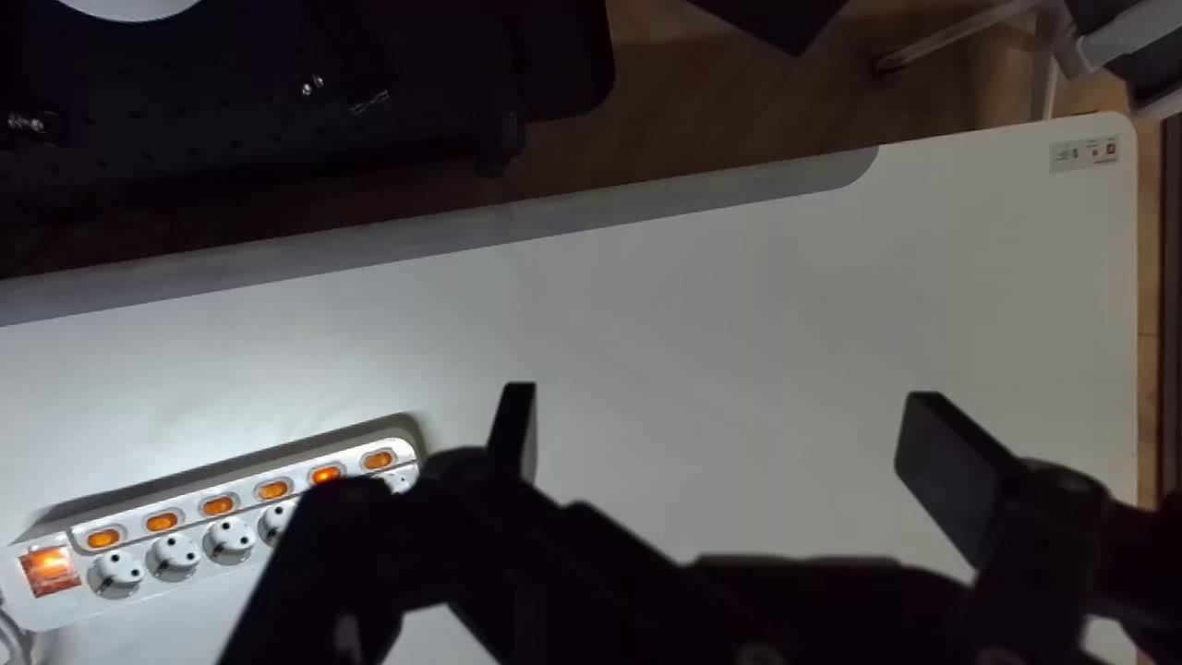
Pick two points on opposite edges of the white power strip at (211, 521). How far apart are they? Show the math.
Actual span ≈ 8.7 cm
Endpoints: (195, 471), (227, 572)
Apparent span = √((227 − 195)² + (572 − 471)²) = 106 px
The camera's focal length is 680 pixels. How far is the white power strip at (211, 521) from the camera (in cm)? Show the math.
Distance from the camera = focal length × actual span ÷ apparent span = 680 × 8.7 ÷ 106 = 55.8 cm
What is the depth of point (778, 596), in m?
0.09
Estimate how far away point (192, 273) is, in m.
0.54
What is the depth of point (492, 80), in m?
0.56
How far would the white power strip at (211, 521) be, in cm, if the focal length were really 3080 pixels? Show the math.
Distance from the camera = focal length × actual span ÷ apparent span = 3080 × 8.7 ÷ 106 = 252.8 cm
